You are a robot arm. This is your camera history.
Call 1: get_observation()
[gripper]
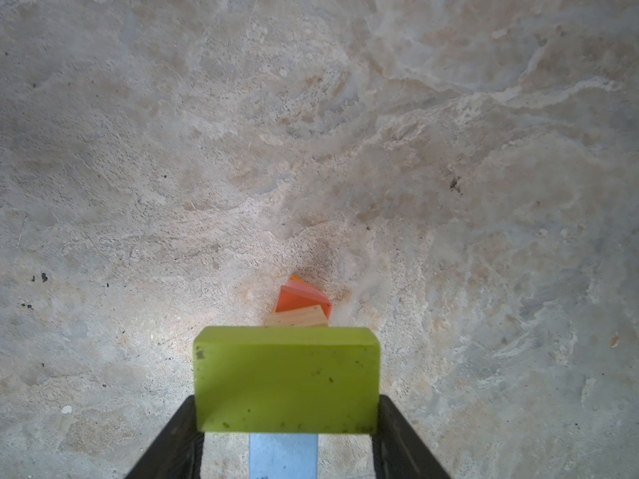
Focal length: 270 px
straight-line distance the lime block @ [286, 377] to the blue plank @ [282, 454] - 0.047 metres
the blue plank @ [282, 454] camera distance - 0.103 metres
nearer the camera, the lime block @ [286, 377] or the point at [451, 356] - the lime block @ [286, 377]
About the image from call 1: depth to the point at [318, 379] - 0.083 metres
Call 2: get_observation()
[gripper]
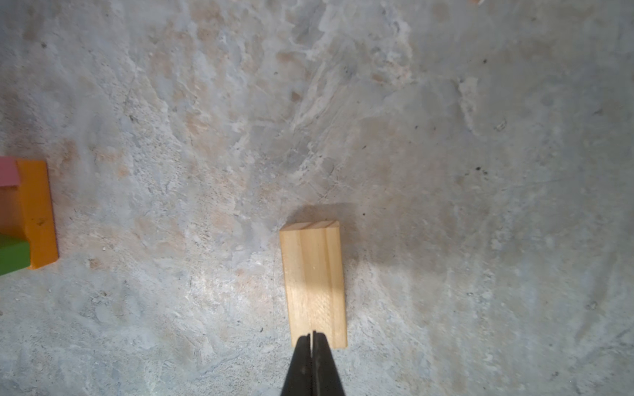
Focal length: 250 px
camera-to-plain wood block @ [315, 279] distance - 0.111 metres
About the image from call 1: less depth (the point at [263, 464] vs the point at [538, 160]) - the point at [263, 464]
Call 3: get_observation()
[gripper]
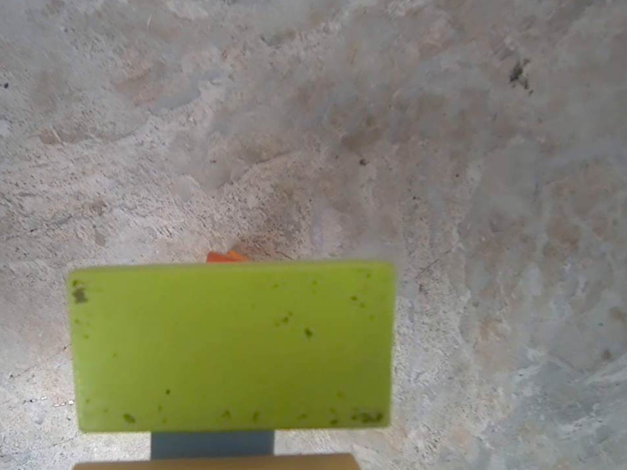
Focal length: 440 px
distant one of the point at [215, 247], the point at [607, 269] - the point at [607, 269]
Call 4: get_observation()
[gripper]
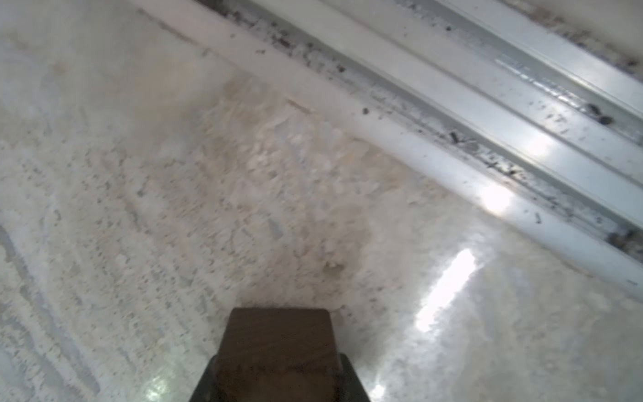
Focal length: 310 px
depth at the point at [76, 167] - 0.089 metres
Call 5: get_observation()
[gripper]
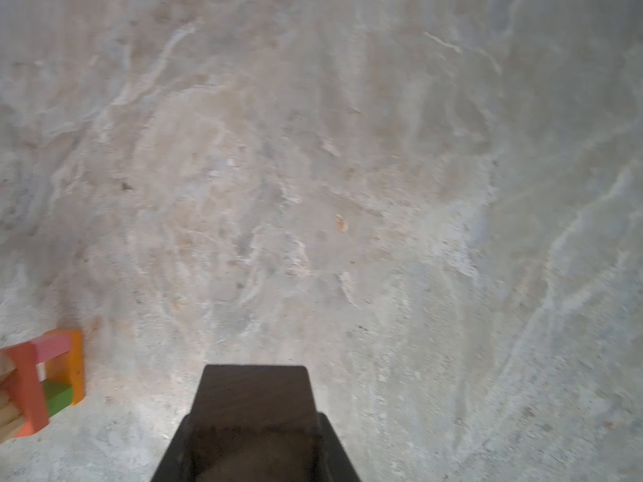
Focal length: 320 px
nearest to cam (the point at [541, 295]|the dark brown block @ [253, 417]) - the dark brown block @ [253, 417]
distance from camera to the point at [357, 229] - 0.241 metres
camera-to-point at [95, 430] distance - 0.250 metres
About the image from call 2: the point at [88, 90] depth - 0.134 metres
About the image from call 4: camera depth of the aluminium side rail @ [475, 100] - 0.104 metres
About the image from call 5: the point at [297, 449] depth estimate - 0.075 metres
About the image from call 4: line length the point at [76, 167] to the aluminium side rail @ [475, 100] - 0.128 metres
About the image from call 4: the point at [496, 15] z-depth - 0.122 metres
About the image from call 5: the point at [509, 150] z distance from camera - 0.237 metres
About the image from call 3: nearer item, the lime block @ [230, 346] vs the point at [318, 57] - the lime block @ [230, 346]
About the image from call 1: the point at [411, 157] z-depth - 0.215 metres
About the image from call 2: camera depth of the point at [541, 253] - 0.123 metres
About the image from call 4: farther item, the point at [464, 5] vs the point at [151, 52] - the point at [464, 5]
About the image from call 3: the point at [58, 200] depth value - 0.181 metres
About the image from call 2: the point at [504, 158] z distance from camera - 0.119 metres
